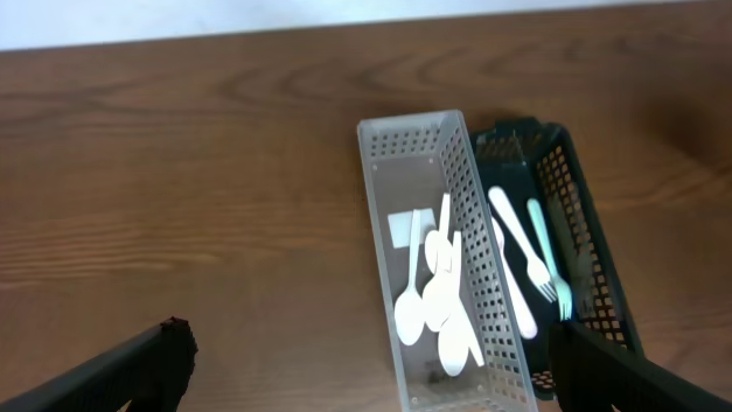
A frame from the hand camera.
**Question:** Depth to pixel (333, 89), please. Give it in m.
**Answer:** Roughly 0.556 meters.

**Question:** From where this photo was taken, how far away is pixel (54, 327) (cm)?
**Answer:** Roughly 44.1 centimeters.

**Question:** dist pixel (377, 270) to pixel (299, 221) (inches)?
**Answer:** Roughly 4.7 inches.

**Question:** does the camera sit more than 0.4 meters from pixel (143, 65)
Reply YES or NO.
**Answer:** YES.

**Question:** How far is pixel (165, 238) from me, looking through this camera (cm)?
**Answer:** Roughly 47.8 centimeters.

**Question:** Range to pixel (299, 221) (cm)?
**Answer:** Roughly 49.4 centimeters.

